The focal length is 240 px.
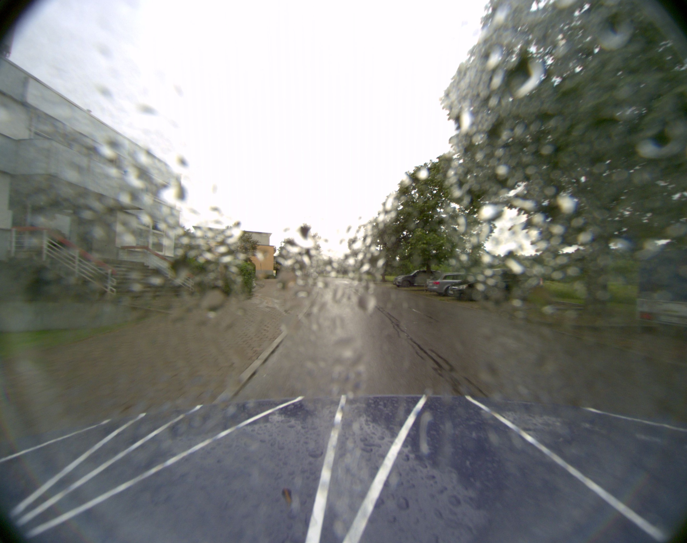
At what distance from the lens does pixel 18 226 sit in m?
9.81

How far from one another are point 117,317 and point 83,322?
3.86 feet

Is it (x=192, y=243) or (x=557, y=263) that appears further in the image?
(x=192, y=243)

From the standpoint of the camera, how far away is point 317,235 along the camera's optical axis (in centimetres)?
3161

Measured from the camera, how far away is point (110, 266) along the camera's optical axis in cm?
1056

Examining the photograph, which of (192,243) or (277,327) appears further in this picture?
(192,243)

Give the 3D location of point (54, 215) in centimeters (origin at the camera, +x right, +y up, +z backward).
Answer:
(-1326, 270, -1102)

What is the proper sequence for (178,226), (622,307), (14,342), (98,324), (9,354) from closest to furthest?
(9,354)
(14,342)
(98,324)
(622,307)
(178,226)

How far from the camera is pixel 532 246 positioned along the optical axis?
10.7m

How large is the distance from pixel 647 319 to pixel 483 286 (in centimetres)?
652

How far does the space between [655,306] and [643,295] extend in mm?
330

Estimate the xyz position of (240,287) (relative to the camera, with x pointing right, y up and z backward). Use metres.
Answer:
(-6.22, -0.76, -14.42)

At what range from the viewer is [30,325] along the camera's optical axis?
8148 mm

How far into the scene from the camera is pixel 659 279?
5178mm

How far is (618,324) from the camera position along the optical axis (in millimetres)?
6783

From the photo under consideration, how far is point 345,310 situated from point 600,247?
27.2 ft

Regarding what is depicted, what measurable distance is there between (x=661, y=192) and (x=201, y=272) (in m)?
17.9

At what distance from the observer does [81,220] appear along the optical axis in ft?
41.7

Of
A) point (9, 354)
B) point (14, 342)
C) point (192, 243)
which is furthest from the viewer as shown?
point (192, 243)

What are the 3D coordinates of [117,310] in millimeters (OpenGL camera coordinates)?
(-7572, -1208, -8039)

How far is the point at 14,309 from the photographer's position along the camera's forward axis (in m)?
8.20

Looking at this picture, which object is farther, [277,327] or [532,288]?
[532,288]

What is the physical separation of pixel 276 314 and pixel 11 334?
8704 millimetres
